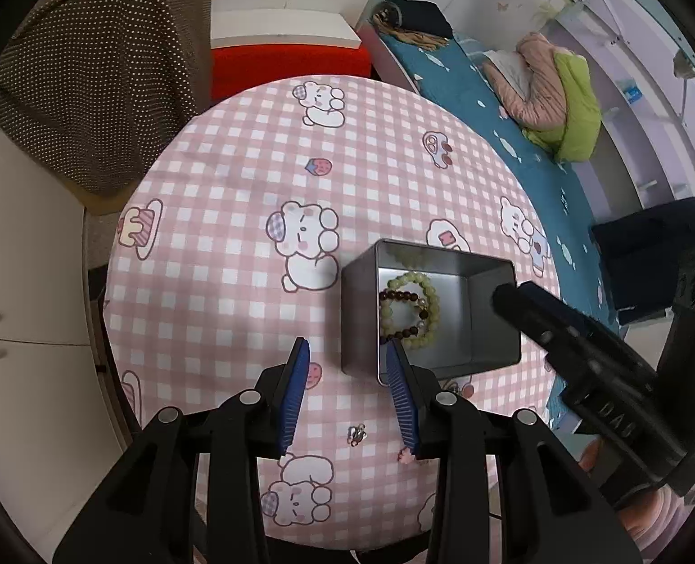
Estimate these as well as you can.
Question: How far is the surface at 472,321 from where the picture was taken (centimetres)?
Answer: About 27.0 cm from the camera.

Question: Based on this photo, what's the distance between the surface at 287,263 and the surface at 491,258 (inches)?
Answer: Just about 6.7 in.

